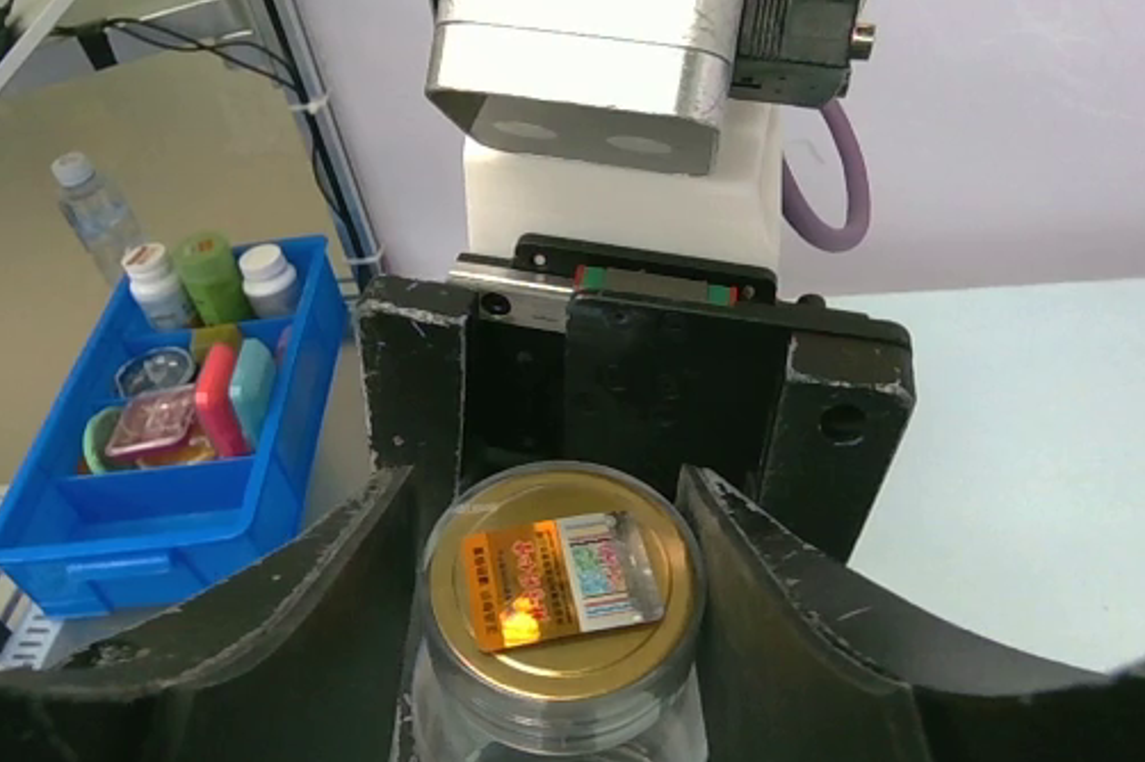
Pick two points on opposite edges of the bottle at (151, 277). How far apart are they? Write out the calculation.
Actual size ≈ 8.1 cm
Opposite edges: (137, 248), (177, 330)
Apparent size = √((177 − 137)² + (330 − 248)²) = 91 px
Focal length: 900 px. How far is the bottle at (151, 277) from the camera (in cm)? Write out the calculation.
Distance from the camera = focal length × actual size ÷ apparent size = 900 × 8.1 ÷ 91 = 80.1 cm
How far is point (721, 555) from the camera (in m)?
0.11
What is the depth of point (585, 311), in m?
0.16
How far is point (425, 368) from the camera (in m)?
0.16
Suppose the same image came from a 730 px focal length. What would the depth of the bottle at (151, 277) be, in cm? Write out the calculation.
Distance from the camera = focal length × actual size ÷ apparent size = 730 × 8.1 ÷ 91 = 65.0 cm
